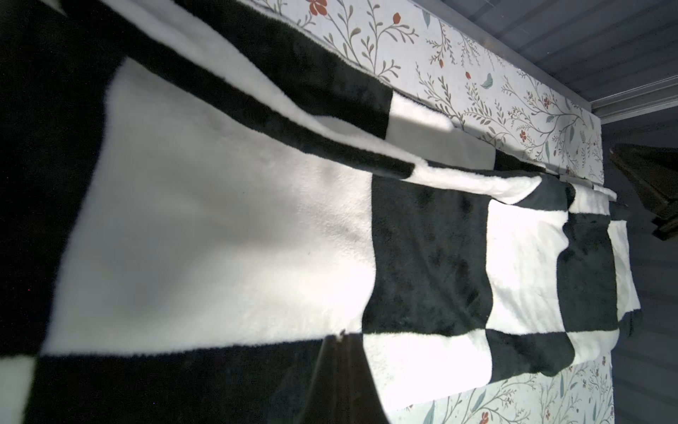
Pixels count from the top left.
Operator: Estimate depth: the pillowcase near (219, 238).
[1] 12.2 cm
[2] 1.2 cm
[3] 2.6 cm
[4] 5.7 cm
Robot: 1
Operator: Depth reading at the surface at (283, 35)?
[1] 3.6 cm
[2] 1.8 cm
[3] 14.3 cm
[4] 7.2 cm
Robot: 3
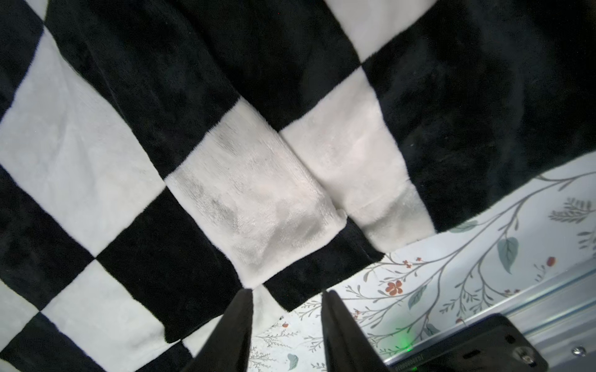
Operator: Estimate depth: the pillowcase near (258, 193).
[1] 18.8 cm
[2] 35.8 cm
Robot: 1
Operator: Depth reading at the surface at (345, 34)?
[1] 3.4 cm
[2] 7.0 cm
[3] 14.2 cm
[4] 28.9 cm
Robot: 3
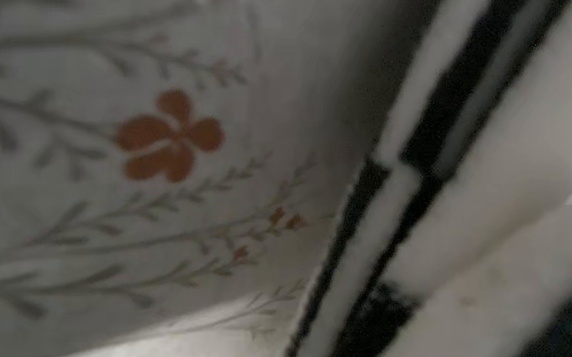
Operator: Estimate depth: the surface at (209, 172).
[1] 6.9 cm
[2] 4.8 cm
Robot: 1
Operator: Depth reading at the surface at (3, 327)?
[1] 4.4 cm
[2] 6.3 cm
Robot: 2
